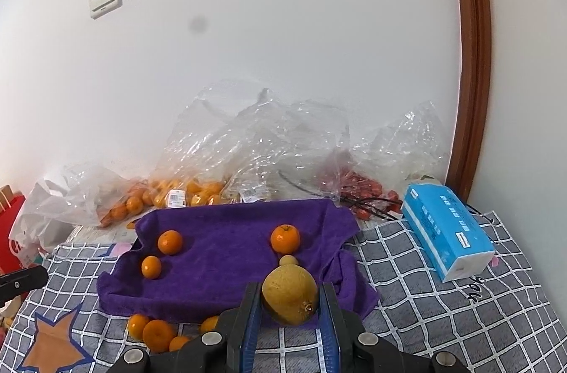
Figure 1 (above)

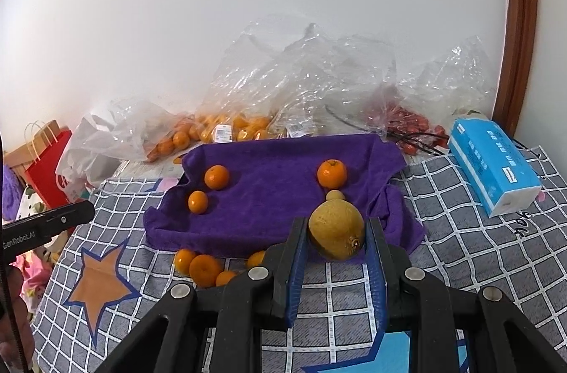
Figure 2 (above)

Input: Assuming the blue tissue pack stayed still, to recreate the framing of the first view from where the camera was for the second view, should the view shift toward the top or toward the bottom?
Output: toward the top
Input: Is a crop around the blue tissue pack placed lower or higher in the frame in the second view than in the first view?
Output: higher
